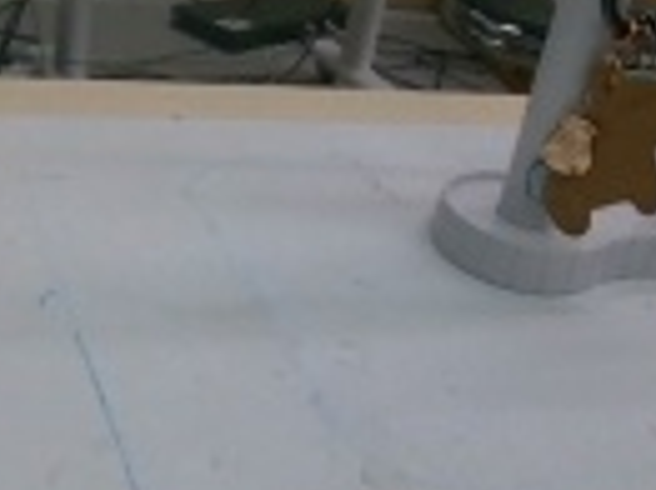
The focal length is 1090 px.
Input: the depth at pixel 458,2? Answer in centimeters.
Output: 141.8 cm
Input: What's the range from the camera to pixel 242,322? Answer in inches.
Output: 11.9 in
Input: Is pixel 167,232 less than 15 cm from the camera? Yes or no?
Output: no
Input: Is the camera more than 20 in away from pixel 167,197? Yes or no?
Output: no
